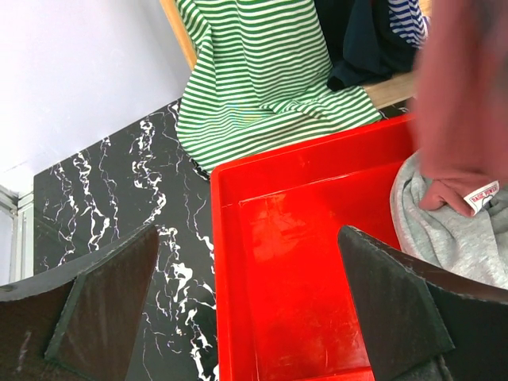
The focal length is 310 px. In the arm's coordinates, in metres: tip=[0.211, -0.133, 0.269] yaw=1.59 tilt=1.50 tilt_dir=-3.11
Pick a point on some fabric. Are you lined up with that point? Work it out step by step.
Fabric: at (468, 246)
Spot straight below the gripper: (310, 341)
Gap right in the image ≈ 0.165 m
Gap up in the image ≈ 0.060 m
Image right, in the arm's axes = (cos(yaw), sin(yaw)) = (cos(1.59), sin(1.59)) = (-0.019, 1.000)
Image up, in the arm's axes = (-sin(yaw), cos(yaw)) = (-1.000, -0.019)
Move = gap right × image right + gap up × image up = 0.165 × (-0.019, 1.000) + 0.060 × (-1.000, -0.019) = (-0.063, 0.164) m
Target = tip + move = (0.211, -0.133) + (-0.063, 0.164) = (0.148, 0.031) m
Distance to move = √((-0.063)² + 0.164²) = 0.176 m
Lined up (within 0.02 m)? 0.176 ≥ 0.02, so no
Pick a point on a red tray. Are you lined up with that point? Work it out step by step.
Red tray: at (282, 202)
Spot straight below the gripper: (310, 341)
Gap right in the image ≈ -0.021 m
Gap up in the image ≈ 0.194 m
Image right, in the arm's axes = (cos(yaw), sin(yaw)) = (cos(1.59), sin(1.59)) = (-0.019, 1.000)
Image up, in the arm's axes = (-sin(yaw), cos(yaw)) = (-1.000, -0.019)
Move = gap right × image right + gap up × image up = -0.021 × (-0.019, 1.000) + 0.194 × (-1.000, -0.019) = (-0.194, -0.025) m
Target = tip + move = (0.211, -0.133) + (-0.194, -0.025) = (0.017, -0.158) m
Distance to move = √((-0.194)² + (-0.025)²) = 0.196 m
Lined up (within 0.02 m)? 0.196 ≥ 0.02, so no
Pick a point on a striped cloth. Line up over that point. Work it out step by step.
Striped cloth: at (258, 97)
Spot straight below the gripper: (310, 341)
Gap right in the image ≈ -0.042 m
Gap up in the image ≈ 0.370 m
Image right, in the arm's axes = (cos(yaw), sin(yaw)) = (cos(1.59), sin(1.59)) = (-0.019, 1.000)
Image up, in the arm's axes = (-sin(yaw), cos(yaw)) = (-1.000, -0.019)
Move = gap right × image right + gap up × image up = -0.042 × (-0.019, 1.000) + 0.370 × (-1.000, -0.019) = (-0.369, -0.049) m
Target = tip + move = (0.211, -0.133) + (-0.369, -0.049) = (-0.158, -0.182) m
Distance to move = √((-0.369)² + (-0.049)²) = 0.372 m
Already lined up (within 0.02 m)? 0.372 ≥ 0.02, so no
